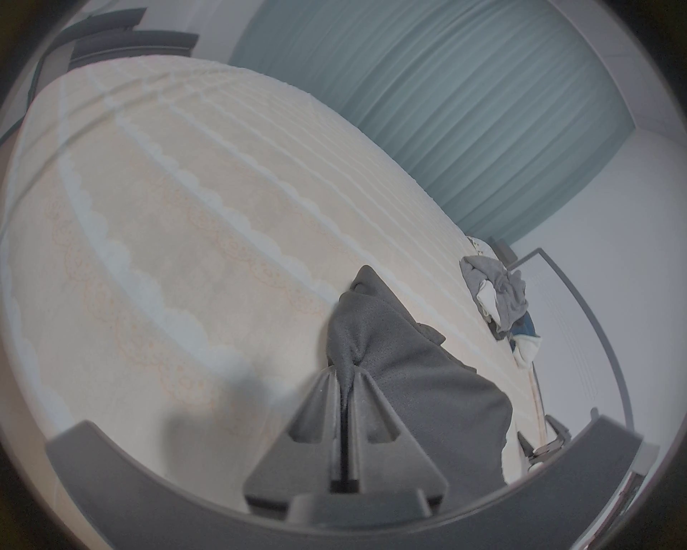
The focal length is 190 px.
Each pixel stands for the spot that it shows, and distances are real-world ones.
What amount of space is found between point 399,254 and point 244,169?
213 millimetres

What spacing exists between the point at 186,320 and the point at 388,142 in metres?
1.65

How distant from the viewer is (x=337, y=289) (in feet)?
0.48

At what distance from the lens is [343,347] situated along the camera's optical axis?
10.0 centimetres

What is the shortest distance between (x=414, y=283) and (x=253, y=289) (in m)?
0.20

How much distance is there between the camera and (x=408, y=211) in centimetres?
42.8

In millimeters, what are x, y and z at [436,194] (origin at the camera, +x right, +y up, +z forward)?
(776, 668, 1370)

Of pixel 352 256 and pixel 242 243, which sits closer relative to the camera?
pixel 242 243

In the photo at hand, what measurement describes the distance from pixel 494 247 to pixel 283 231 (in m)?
1.86

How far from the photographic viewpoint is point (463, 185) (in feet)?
4.11

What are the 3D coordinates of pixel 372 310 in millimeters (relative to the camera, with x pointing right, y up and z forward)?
(20, -24, 125)

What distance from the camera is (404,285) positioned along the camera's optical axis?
215 millimetres

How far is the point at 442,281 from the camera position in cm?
31.0

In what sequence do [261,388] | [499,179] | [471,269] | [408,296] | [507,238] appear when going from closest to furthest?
1. [261,388]
2. [408,296]
3. [471,269]
4. [499,179]
5. [507,238]

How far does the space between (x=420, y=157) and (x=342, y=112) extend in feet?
2.40

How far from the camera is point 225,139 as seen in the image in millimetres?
159

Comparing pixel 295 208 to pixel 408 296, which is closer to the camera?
pixel 295 208

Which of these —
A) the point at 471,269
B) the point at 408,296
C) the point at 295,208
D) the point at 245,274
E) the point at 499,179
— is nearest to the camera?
the point at 245,274

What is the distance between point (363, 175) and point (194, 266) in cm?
36.4

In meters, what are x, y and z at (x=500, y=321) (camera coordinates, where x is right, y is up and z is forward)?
(0.386, -0.114, 0.362)

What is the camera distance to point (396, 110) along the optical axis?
3.589 ft

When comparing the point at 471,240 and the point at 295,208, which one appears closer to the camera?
the point at 295,208

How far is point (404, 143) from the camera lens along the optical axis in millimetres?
1224
